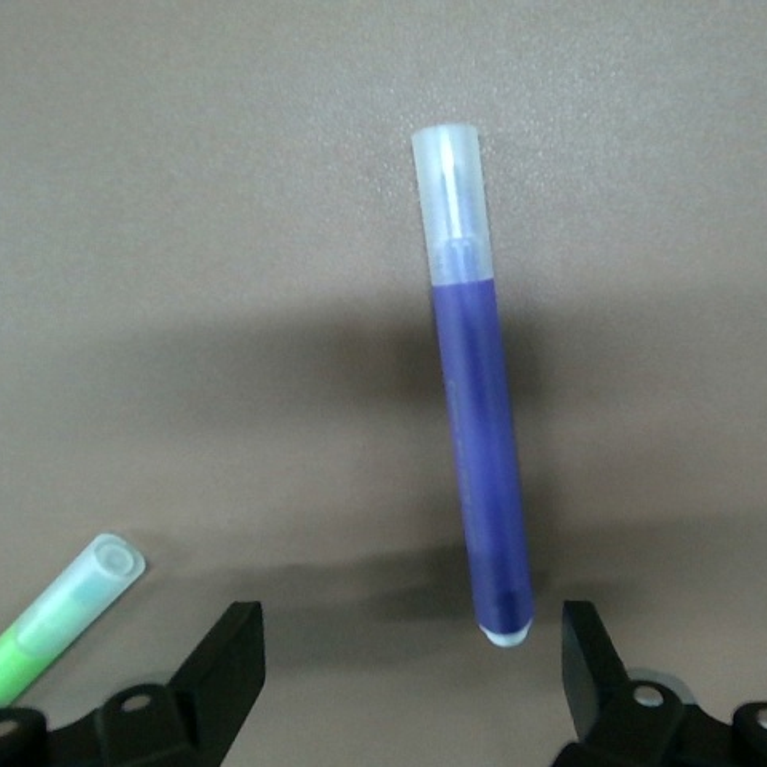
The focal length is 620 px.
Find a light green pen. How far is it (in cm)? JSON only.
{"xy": [34, 636], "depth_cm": 16.7}
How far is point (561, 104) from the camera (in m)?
0.144
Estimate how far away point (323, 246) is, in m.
0.153
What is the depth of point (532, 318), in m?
0.156
